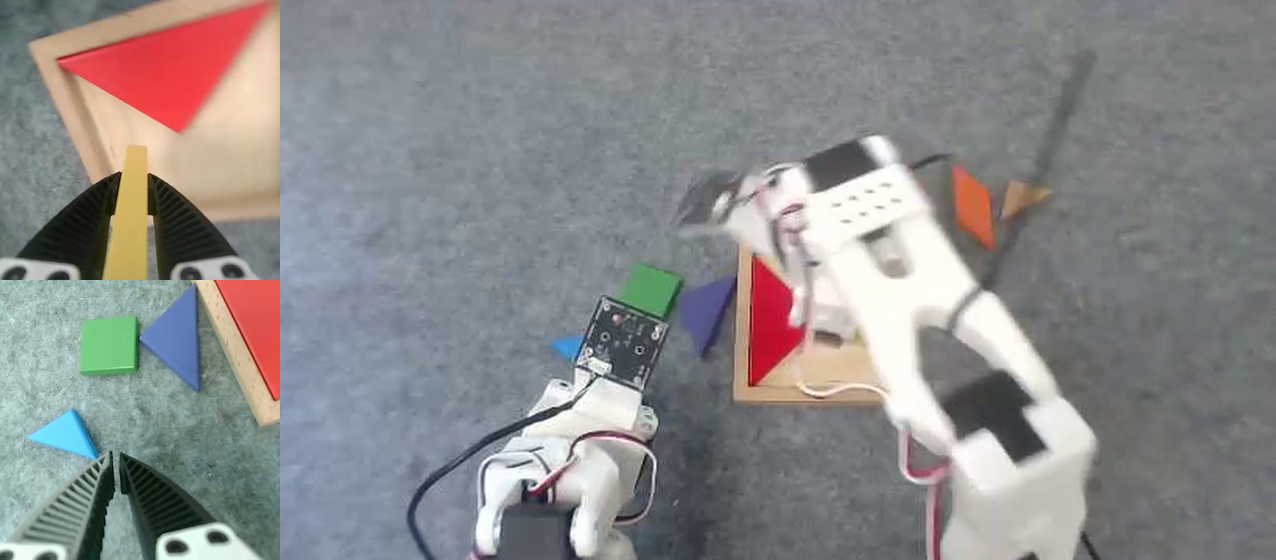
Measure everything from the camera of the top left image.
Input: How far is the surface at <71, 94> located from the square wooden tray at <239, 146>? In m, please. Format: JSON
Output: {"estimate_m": 0.100}
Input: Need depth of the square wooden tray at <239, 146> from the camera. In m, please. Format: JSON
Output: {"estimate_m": 0.153}
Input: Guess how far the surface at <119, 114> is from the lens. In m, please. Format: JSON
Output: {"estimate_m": 0.152}
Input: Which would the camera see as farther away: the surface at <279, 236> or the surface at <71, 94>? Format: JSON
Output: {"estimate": "surface at <279, 236>"}
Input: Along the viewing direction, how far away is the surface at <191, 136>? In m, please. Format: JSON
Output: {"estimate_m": 0.153}
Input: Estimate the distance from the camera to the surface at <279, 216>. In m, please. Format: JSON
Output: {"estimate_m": 0.180}
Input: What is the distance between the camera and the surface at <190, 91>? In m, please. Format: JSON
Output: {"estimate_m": 0.141}
